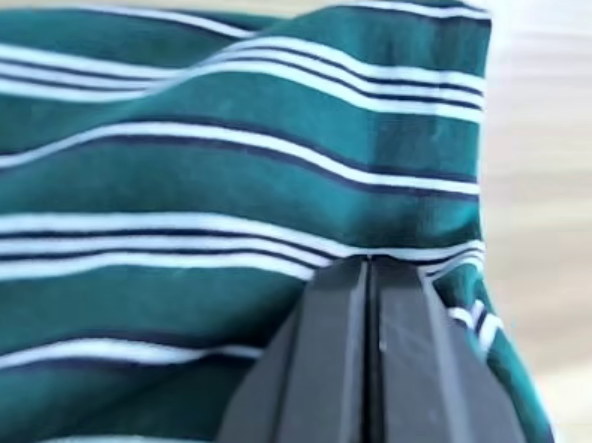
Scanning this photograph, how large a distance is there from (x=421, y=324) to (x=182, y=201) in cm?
5.5

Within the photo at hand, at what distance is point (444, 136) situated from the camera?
11.1cm

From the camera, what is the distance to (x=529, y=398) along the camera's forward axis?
9.0cm

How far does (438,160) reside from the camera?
10.9 cm

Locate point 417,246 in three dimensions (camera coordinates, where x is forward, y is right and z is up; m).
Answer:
(0.101, 0.028, -0.006)

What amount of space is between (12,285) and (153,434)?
0.133 ft

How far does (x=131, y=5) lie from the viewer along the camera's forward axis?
127 mm

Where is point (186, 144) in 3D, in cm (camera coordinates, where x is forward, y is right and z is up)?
(9.8, -2.3, 1.6)

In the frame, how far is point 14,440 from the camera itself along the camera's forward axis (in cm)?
8.3

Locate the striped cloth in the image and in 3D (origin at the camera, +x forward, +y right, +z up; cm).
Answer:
(140, 193), at (9.8, -3.2, 0.6)

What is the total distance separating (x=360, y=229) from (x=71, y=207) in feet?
0.20

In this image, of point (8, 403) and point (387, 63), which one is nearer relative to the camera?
point (8, 403)

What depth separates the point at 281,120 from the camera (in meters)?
0.10

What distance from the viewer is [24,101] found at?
0.11 metres

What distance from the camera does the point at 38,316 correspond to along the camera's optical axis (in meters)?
0.09
